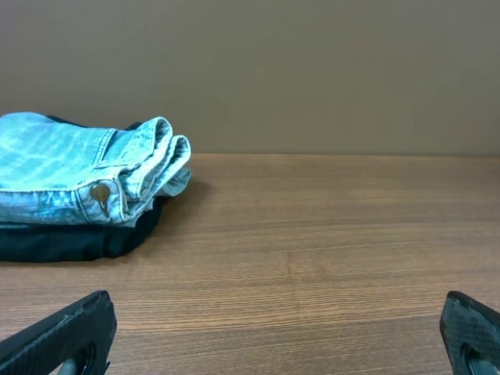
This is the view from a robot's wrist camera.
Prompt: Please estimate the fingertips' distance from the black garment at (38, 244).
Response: approx 33.7 cm

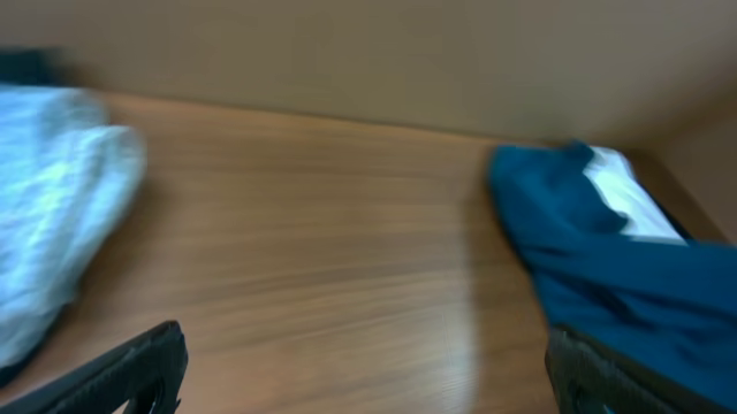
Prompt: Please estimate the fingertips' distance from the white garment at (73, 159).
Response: approx 26.9 cm

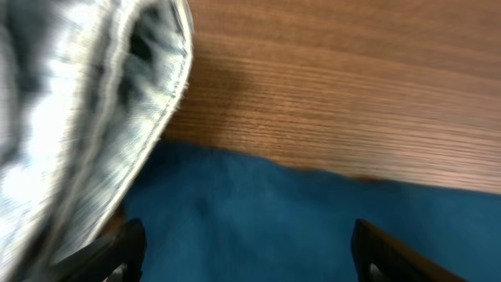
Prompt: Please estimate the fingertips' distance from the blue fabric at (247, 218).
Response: approx 6.2 cm

